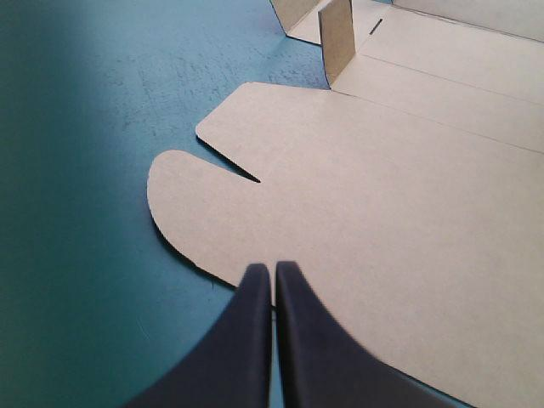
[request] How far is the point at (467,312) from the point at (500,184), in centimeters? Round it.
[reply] 15
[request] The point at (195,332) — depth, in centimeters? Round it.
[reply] 29
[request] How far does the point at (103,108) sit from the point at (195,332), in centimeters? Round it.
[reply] 28
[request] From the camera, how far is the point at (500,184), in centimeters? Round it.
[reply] 40
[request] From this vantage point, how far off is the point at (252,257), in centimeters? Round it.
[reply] 33
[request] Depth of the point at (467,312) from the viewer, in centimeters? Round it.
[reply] 31
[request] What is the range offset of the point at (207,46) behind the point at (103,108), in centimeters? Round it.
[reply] 11
